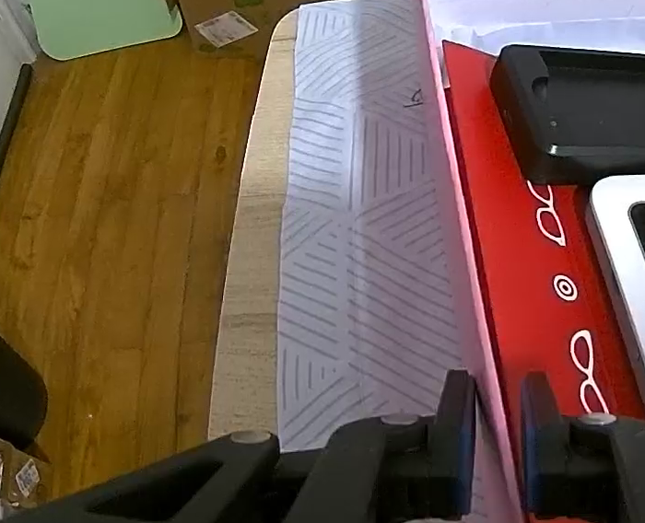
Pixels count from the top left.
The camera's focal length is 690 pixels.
Given 210 centimetres, is the point at x=200, y=93 nearer the camera than that?
Answer: Yes
Pick the nearer of the point at x=343, y=326 and the point at x=53, y=216.
Answer: The point at x=343, y=326
How far from the camera would you say the point at x=407, y=21 is? No need to be exact. Don't use digits.
Answer: Thirty-three centimetres
What's the z-distance of the point at x=193, y=332 from the camera? No need to be exact. Don't use digits.
Answer: One hundred eleven centimetres
Is the gap between the camera and the point at x=136, y=262 smaller than 60 centimetres?
Answer: No
Estimate how far the point at x=200, y=93 lies from the point at x=193, y=332 in the physical scene. No need to be exact. Don't use digits.
Answer: Fifty-three centimetres
I'm checking: the point at x=122, y=105 further than 200 centimetres from the camera?
Answer: No
